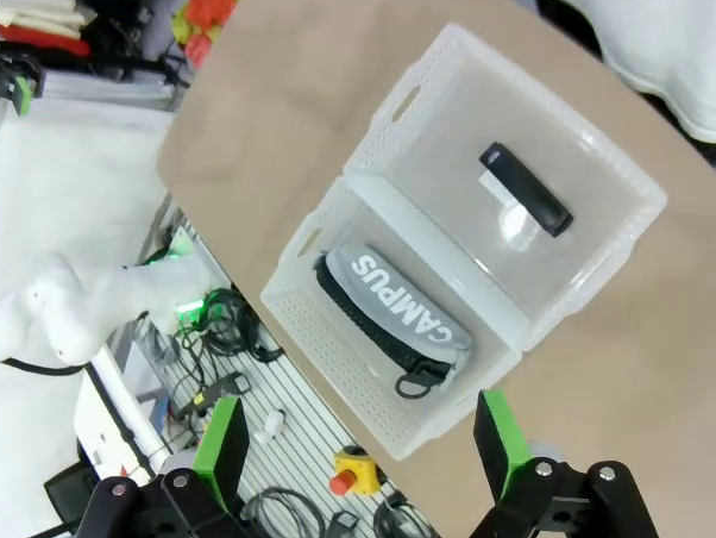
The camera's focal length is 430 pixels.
What depth would a depth sensor at the camera report for the stapler at pixel (523, 189) (inches)? Leave out the unit. Answer: 16.6
Now determine: the pouch at pixel (396, 313) or point (158, 241), which is farther from the camera? Answer: point (158, 241)
How far from the camera would you say point (632, 494) is (inches)? Leave out the unit. Answer: 3.0
In terms of depth, which comes first from the camera: point (639, 302) or point (228, 464)? Answer: point (228, 464)
Measure the straight-line distance from the stapler at pixel (523, 189) to the pouch at pixel (396, 313). Answer in inches. Leave out the unit. Answer: 8.0
How far is point (512, 10) from where the picture was taken (inches)? Leave out the unit. Answer: 17.1
camera to point (370, 470) distance pls
Answer in inches. Leave out the unit. Answer: 28.3
If I'm looking through this camera, how far away is point (459, 143) (inches)? Leave out the unit. Answer: 19.4
